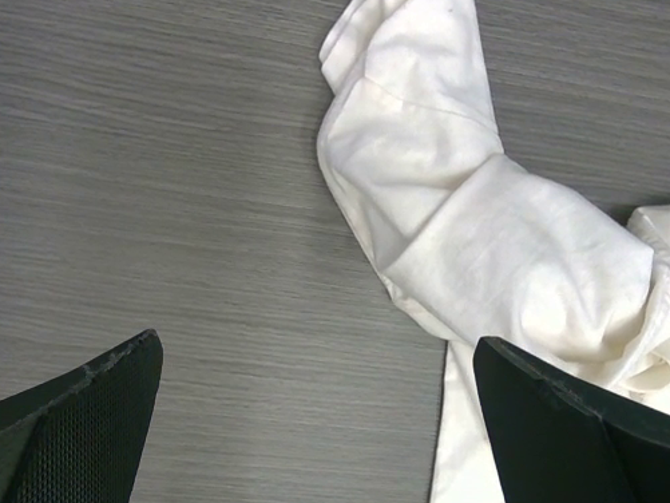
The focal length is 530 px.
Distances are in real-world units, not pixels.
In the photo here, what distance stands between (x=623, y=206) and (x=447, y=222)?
13.8cm

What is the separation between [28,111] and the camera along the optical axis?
28.5 cm

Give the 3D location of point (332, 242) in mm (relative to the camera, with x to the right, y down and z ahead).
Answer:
(-2, -5, 306)

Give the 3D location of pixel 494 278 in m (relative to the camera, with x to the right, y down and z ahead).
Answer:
(0.077, 0.013, 0.254)

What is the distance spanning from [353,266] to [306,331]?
47 millimetres

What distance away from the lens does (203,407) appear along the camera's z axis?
0.306 metres

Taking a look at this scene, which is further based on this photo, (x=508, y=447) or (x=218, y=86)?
(x=218, y=86)

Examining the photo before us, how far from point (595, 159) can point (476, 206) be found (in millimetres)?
110

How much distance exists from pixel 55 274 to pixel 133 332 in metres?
0.053

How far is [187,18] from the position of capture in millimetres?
289

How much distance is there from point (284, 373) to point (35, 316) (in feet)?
0.475

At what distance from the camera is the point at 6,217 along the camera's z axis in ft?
0.944

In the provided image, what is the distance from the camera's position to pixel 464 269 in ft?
0.841

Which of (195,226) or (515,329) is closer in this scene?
(515,329)

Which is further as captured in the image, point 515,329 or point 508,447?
point 515,329

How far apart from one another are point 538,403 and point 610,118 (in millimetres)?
268

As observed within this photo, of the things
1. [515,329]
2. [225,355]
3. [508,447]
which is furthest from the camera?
[225,355]

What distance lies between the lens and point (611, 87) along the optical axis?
0.315m

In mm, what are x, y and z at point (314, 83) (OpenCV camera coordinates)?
(-11, -94, 299)

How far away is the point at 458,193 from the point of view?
0.260 metres

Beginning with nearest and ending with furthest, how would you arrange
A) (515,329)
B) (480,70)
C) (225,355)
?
(515,329), (480,70), (225,355)

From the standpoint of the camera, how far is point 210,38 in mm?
291

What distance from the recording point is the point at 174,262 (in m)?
0.299
